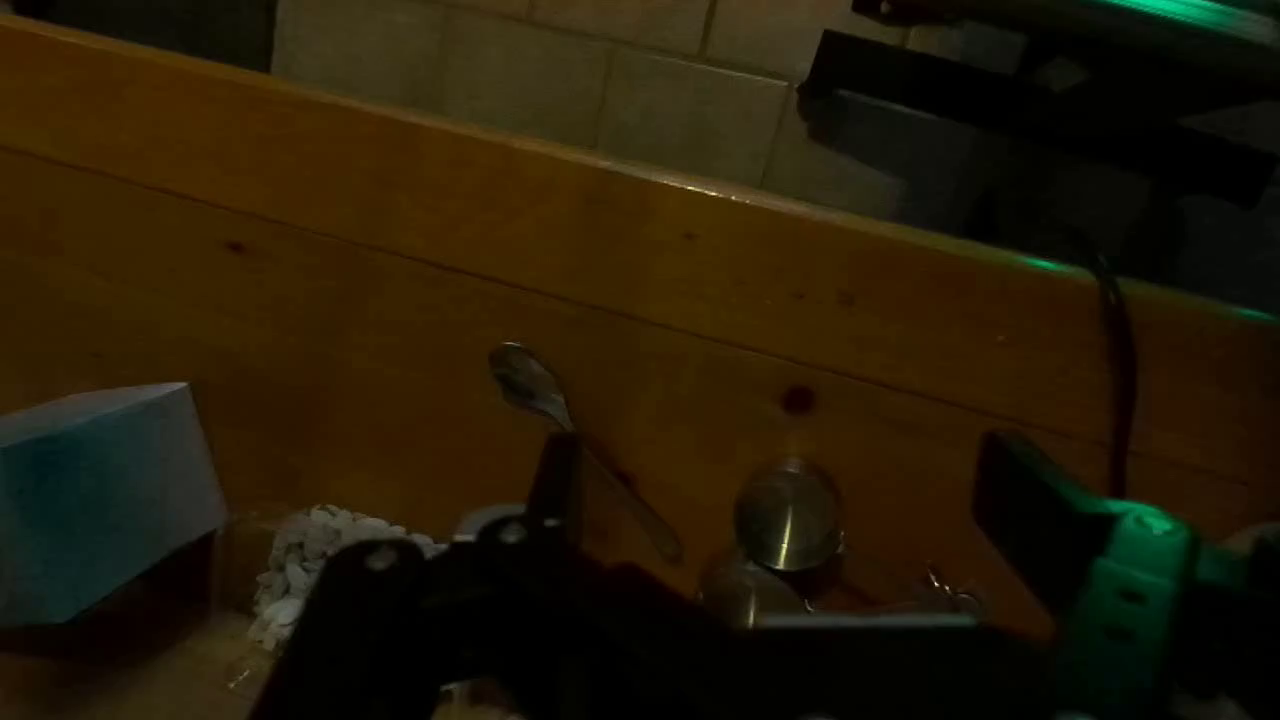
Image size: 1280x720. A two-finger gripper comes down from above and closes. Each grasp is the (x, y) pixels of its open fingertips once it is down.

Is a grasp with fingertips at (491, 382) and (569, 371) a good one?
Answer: Yes

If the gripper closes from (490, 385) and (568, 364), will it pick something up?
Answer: Yes

